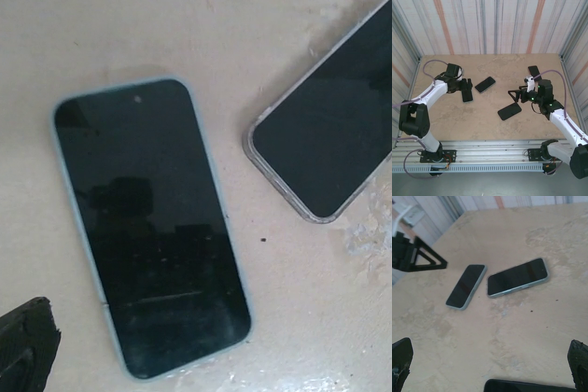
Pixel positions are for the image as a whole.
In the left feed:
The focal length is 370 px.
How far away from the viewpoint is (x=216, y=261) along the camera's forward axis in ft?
0.643

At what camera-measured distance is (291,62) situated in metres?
0.217

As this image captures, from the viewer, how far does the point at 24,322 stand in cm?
8.6

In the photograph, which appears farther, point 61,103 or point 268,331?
point 268,331

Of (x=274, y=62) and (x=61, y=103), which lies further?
(x=274, y=62)

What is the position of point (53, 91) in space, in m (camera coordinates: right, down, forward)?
(-0.073, -0.054, 0.190)

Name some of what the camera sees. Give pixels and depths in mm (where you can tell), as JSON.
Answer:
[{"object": "blue-case phone", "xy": [151, 230], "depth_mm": 190}, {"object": "pale blue case", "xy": [86, 245], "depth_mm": 184}, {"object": "clear-case phone", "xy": [356, 104]}, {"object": "clear case", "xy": [251, 144]}]

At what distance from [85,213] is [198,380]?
0.110 meters

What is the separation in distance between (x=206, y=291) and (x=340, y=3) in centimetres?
19.9

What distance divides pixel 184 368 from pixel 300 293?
7.8 cm

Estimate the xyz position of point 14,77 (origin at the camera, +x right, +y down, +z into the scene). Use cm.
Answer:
(-9.1, -6.0, 18.7)

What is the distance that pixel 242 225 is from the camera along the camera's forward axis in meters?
0.209

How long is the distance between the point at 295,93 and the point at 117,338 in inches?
6.44

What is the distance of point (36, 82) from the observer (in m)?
0.189

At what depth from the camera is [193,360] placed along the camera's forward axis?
0.194 metres

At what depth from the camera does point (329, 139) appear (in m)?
0.209

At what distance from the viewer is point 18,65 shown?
7.37 inches

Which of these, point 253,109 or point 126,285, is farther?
point 253,109
